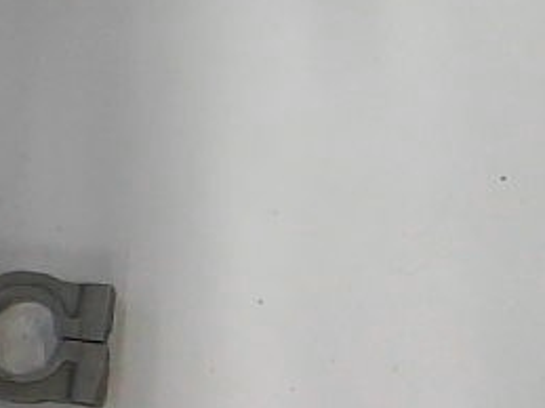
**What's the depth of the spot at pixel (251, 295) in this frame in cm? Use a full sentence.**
The spot at pixel (251, 295) appears at a camera distance of 33.6cm.

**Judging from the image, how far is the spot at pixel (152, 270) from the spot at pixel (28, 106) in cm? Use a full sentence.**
The direct distance between the spot at pixel (152, 270) and the spot at pixel (28, 106) works out to 7.4cm.

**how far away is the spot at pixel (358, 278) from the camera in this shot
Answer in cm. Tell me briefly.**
The spot at pixel (358, 278) is at a depth of 34.1cm.

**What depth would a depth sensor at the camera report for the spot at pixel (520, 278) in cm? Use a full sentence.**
From the viewpoint of this photo, the spot at pixel (520, 278) is 34.5cm away.

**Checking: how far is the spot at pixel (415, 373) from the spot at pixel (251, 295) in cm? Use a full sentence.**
The distance separating the spot at pixel (415, 373) and the spot at pixel (251, 295) is roughly 5.7cm.

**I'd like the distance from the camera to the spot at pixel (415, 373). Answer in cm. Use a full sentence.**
Looking through the camera, the spot at pixel (415, 373) is about 33.2cm away.

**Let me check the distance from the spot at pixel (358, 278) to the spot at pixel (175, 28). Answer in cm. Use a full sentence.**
The segment joining the spot at pixel (358, 278) and the spot at pixel (175, 28) has a length of 11.1cm.

